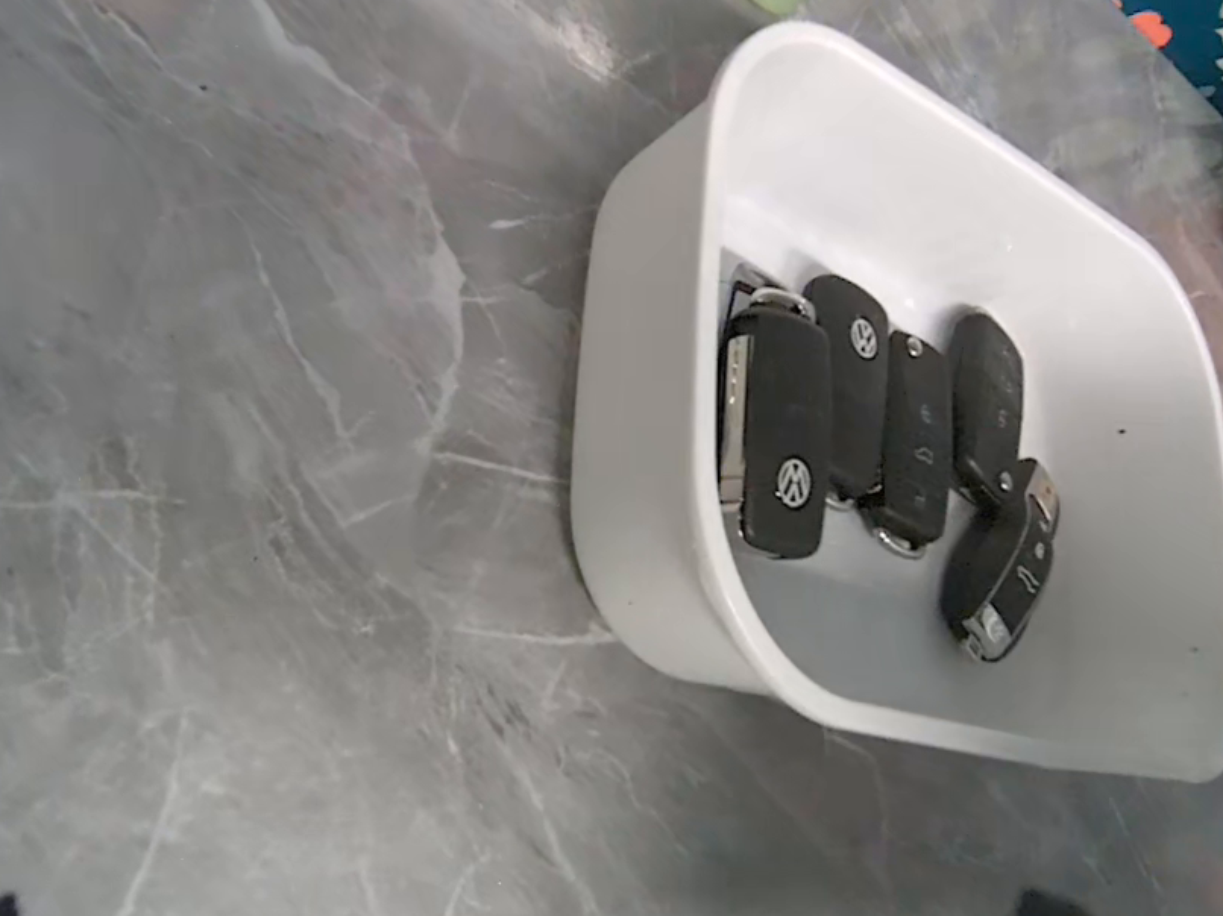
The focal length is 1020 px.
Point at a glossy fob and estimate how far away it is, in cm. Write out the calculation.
Location: (909, 502)
Edge pixels: (896, 549), (931, 346)
Size in pixels = √((931 − 896)² + (549 − 346)²) = 206 px
True size ≈ 6.5 cm
Distance from the camera = focal length × true size / size in pixels = 1020 × 6.5 / 206 = 32.2 cm
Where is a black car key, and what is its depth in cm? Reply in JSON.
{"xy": [1000, 566], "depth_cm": 33.5}
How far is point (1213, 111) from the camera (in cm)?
57.7
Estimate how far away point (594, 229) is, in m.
0.293
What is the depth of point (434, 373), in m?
0.252
